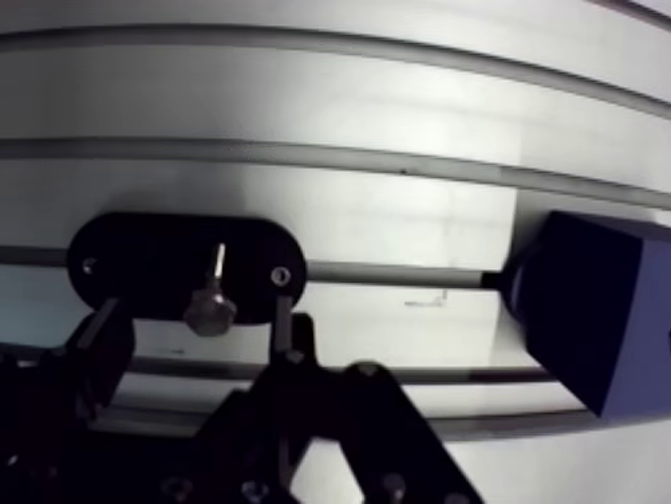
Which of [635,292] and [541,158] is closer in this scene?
[635,292]

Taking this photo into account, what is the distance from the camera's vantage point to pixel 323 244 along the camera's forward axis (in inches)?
8.78

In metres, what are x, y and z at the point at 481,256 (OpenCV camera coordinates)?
(0.068, 0.002, 0.234)

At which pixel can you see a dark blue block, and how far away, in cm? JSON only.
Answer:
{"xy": [611, 308], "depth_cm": 18.4}

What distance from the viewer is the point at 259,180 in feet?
0.700

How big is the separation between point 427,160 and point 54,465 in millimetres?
194

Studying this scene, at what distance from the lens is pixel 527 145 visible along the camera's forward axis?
8.88 inches

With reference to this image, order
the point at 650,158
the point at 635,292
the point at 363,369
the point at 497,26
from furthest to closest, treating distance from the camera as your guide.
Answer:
the point at 650,158
the point at 497,26
the point at 635,292
the point at 363,369

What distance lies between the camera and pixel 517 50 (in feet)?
0.705

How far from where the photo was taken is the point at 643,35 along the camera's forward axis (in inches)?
8.71

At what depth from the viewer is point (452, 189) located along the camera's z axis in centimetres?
22.5

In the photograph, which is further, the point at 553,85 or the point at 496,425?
the point at 496,425

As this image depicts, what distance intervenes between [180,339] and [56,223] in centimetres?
7.8

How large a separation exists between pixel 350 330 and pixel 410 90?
0.362 ft

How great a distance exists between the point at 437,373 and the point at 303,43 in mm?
171

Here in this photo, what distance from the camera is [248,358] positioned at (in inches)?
9.10

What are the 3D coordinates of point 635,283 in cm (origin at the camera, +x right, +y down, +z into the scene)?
(11.5, 1.1, 17.1)

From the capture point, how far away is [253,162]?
8.36 inches
